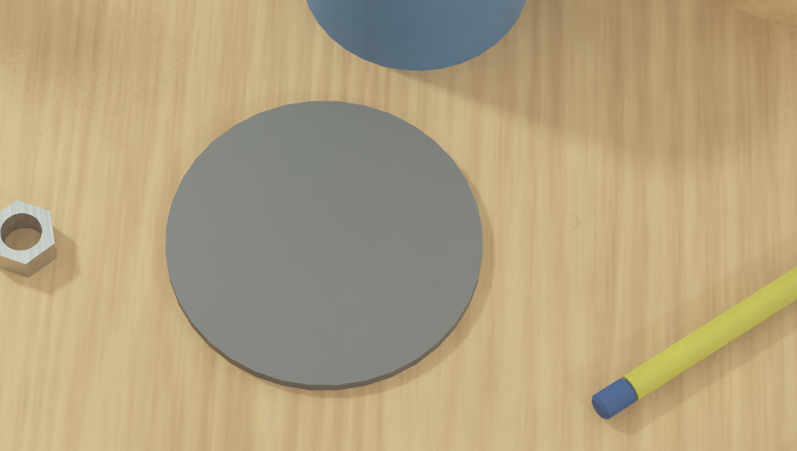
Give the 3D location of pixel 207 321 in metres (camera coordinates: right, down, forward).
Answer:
(-0.058, 0.029, 0.856)

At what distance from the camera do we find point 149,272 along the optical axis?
0.867 metres

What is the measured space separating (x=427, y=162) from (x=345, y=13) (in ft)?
0.175

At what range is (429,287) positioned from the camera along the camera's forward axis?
863 millimetres

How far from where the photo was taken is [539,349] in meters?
0.859

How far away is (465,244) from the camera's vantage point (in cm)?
87.0

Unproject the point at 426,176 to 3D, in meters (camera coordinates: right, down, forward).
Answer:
(0.009, -0.015, 0.880)

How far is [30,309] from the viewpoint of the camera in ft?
2.824

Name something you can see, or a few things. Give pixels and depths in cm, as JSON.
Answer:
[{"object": "coaster", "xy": [323, 245], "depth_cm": 86.9}]

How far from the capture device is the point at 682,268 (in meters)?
0.873

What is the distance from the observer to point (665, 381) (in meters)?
0.851

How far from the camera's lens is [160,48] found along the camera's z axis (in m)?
0.903

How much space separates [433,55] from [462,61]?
0.013 meters

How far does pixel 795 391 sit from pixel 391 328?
0.408ft

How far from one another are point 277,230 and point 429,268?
4.9cm
